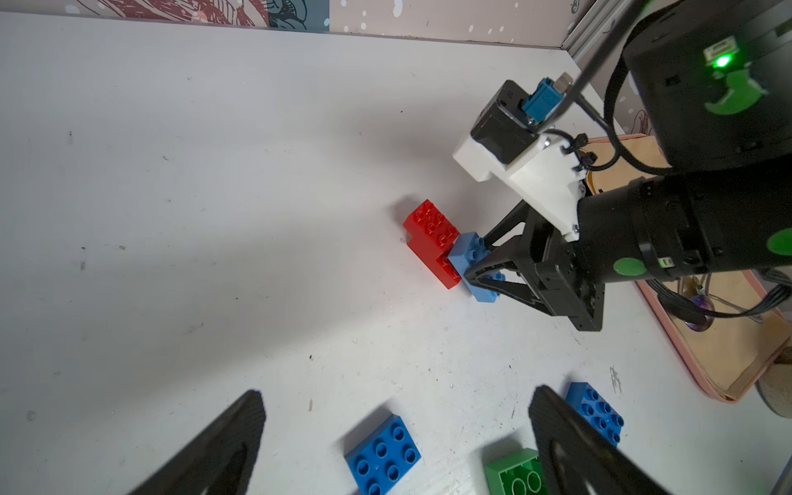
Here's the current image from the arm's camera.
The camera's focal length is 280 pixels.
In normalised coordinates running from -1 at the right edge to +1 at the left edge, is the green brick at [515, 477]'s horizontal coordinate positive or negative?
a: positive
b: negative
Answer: b
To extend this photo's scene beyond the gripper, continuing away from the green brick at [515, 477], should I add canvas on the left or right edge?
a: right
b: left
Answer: b
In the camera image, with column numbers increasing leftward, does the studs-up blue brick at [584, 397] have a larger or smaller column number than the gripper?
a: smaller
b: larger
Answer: a
